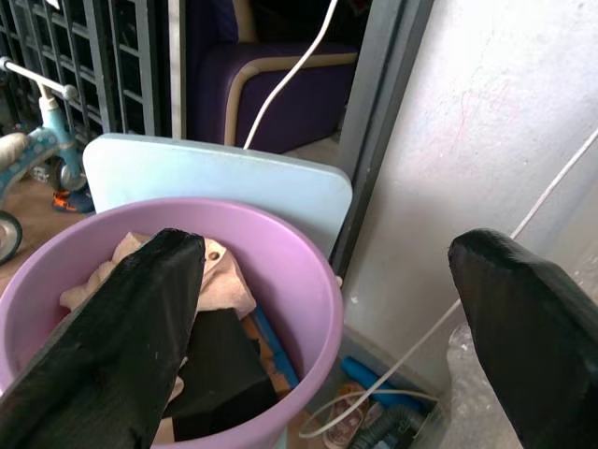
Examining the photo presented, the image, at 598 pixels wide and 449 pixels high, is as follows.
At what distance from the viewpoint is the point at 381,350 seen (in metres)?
1.009

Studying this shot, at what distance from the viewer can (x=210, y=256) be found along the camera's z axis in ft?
1.694

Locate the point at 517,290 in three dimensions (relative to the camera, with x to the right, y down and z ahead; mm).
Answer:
(43, 14, 74)

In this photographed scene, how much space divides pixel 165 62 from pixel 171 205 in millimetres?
898

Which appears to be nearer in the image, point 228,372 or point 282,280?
point 228,372

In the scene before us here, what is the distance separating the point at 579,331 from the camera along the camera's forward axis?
61mm

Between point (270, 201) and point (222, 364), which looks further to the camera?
point (270, 201)

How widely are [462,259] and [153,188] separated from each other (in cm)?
51.0

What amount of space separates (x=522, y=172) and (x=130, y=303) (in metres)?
0.725

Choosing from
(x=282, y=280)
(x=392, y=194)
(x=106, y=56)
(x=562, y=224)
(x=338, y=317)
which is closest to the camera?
(x=338, y=317)

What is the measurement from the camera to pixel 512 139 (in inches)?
25.10

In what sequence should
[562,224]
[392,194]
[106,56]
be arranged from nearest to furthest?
1. [562,224]
2. [392,194]
3. [106,56]

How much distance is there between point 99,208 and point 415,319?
72.6 cm

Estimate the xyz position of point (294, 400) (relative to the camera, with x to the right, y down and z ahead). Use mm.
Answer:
(-3, 147, 308)

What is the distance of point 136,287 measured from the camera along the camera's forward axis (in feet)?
0.218

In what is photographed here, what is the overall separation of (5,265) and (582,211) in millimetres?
1449

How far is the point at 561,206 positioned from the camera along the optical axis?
24.75 inches

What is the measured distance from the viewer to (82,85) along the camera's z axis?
1.328 meters

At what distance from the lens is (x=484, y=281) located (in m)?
0.087

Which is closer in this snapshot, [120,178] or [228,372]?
[228,372]

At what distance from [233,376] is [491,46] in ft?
2.024

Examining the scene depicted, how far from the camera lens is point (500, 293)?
0.080m

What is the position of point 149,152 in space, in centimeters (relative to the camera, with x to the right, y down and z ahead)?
(-20.4, -9.3, 51.7)
